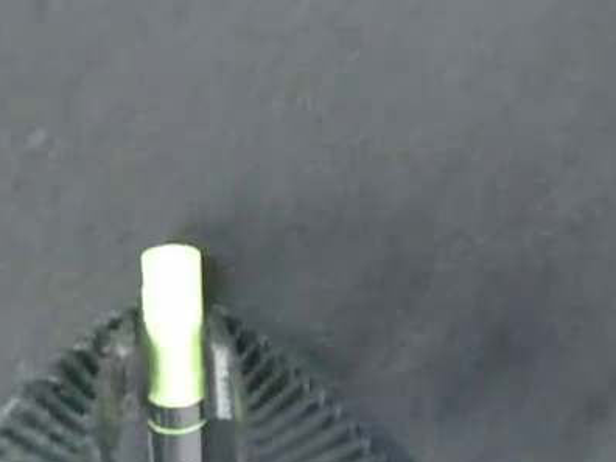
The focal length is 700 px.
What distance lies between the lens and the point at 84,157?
114mm

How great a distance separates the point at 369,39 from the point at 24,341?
3.15 inches

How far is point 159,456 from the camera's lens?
12.3 cm

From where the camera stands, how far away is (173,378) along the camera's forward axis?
0.391 ft

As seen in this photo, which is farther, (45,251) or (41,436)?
(45,251)

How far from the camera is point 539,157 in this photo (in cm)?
12.8

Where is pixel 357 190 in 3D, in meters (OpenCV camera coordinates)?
(0.008, -0.007, 0.124)

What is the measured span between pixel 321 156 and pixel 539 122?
3.7 centimetres

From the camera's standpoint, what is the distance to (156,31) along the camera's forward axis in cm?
11.0

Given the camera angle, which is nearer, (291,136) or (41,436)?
(41,436)

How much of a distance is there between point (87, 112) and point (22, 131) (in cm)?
1.1

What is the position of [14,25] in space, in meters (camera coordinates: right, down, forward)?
(-0.045, -0.032, 0.106)

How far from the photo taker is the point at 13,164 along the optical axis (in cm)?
11.3

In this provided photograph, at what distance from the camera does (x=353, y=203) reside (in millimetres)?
125

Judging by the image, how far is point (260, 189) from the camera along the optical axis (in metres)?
0.121

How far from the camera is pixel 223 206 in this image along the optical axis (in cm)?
12.1

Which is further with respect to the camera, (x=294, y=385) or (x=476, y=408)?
(x=476, y=408)

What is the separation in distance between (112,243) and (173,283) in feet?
0.042

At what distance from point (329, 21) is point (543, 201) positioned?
50mm

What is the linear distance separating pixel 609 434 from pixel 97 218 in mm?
111

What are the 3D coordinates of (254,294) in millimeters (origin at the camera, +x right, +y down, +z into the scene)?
(-10, 12, 128)
